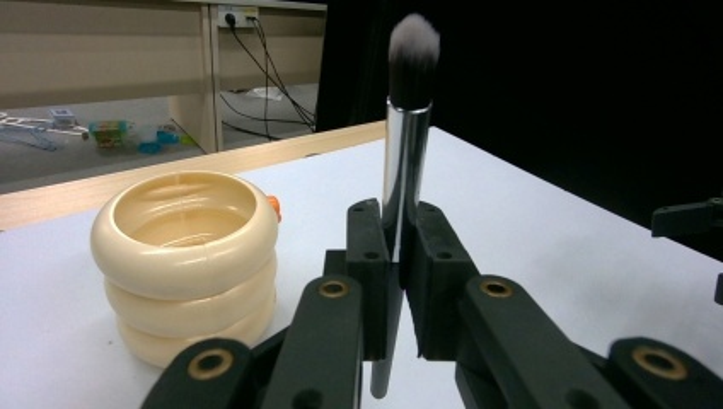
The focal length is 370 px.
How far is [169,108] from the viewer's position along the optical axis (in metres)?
2.127

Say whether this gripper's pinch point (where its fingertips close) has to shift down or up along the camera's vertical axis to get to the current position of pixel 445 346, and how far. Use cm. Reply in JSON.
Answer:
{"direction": "down", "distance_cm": 2.4}

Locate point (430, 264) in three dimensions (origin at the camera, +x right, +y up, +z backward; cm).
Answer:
(1.4, -1.2, -7.6)

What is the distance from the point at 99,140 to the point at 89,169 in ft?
0.798

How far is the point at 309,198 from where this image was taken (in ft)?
1.406

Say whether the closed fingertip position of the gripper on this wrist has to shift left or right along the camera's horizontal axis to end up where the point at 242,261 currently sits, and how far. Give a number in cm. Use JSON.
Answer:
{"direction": "left", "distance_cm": 7.5}

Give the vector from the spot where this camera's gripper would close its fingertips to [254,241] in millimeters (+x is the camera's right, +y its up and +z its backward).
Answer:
(-70, -13, -98)

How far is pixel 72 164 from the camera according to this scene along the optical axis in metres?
1.631

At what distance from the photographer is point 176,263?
18.6 centimetres

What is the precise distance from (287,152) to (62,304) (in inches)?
13.85

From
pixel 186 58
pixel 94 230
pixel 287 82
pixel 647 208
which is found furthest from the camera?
pixel 287 82

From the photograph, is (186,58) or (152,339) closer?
(152,339)

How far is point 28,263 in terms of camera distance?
28.7 centimetres

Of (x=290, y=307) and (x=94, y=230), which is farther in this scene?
(x=290, y=307)

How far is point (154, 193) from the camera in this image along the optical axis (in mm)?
244

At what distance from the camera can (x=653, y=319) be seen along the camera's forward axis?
1.143 feet

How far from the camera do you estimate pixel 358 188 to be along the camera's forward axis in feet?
1.526

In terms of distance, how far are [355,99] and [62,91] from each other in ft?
3.550

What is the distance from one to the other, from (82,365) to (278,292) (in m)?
0.132

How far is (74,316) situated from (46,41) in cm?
142.7

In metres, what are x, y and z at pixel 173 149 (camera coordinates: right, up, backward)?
(-0.967, 0.288, -1.894)

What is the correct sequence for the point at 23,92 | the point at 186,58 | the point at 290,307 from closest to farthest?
1. the point at 290,307
2. the point at 23,92
3. the point at 186,58

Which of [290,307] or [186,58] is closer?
[290,307]

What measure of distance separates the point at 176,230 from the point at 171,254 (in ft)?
0.300

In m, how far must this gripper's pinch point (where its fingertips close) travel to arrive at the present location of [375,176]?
0.392

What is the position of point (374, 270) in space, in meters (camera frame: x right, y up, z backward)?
(0.003, -0.013, -0.077)

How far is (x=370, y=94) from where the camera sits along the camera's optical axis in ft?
4.910
